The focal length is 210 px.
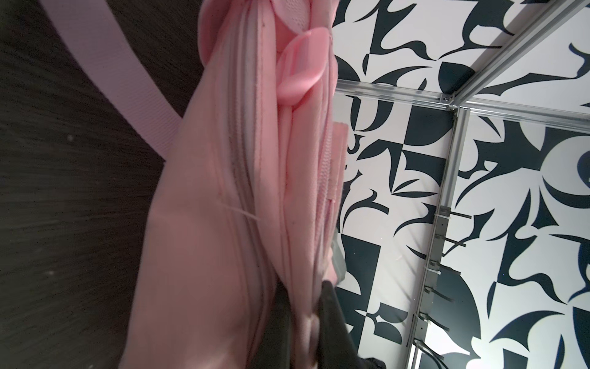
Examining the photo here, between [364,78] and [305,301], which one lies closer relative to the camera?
[305,301]

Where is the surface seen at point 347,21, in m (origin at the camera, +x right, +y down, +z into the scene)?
(0.109, -0.347, 0.491)

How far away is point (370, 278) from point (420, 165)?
15.13 inches

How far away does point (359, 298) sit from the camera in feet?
2.255

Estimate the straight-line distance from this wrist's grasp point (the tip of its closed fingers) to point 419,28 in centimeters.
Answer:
58.4

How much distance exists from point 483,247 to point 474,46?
52.5 centimetres

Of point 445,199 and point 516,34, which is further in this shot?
point 445,199

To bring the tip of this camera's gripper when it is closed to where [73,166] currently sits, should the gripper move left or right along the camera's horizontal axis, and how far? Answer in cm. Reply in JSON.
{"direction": "left", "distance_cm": 12.1}

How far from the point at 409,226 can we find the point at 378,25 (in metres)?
0.545

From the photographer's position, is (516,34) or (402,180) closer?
(516,34)

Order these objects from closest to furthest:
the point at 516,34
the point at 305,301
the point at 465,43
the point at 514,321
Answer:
the point at 305,301 < the point at 516,34 < the point at 465,43 < the point at 514,321

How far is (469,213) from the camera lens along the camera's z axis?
0.639m

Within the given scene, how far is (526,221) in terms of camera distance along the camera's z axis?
60.8 cm

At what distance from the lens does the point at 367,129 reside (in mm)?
725

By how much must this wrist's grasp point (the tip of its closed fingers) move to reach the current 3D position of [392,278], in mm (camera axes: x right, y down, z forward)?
(297, 256, 577)

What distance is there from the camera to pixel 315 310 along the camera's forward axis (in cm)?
7.3

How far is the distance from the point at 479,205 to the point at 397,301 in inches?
14.97

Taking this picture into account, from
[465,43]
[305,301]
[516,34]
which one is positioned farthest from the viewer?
[465,43]

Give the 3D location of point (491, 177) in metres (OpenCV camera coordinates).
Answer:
(0.586, 0.002, 0.635)

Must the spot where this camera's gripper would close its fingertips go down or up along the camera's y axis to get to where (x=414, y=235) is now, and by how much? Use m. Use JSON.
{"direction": "down", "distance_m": 0.124}

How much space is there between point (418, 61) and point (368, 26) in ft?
0.586

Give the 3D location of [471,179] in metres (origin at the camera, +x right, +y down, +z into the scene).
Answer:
(0.533, 0.008, 0.645)

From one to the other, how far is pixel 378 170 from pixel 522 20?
43.7cm

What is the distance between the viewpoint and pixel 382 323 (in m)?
0.667

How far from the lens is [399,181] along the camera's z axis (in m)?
0.690

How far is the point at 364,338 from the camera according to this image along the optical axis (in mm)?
674

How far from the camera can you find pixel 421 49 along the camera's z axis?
0.519 metres
